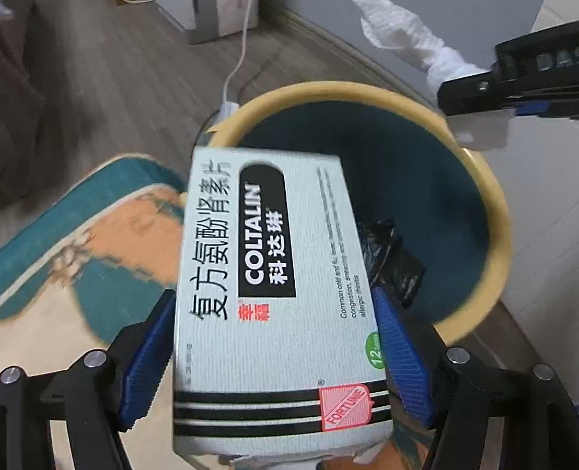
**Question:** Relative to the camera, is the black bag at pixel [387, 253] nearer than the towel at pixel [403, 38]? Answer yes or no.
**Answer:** no

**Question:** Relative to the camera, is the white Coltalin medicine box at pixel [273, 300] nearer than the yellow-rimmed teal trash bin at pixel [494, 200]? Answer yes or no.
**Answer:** yes

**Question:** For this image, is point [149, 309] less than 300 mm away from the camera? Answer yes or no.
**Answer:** yes

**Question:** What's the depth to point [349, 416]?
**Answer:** Maybe 9.3 cm.

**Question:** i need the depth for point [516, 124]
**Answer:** It's roughly 31.1 cm from the lens.

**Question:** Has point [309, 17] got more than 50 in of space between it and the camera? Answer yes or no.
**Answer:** no

